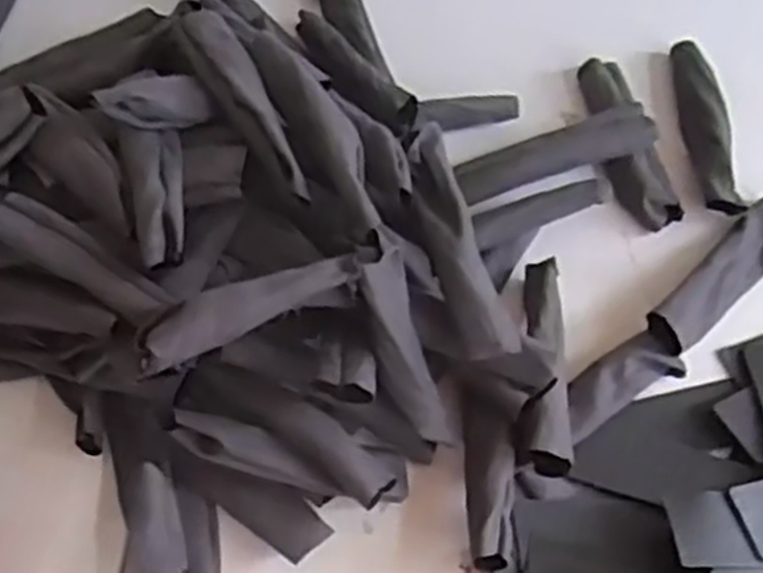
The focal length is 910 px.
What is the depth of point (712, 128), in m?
0.651
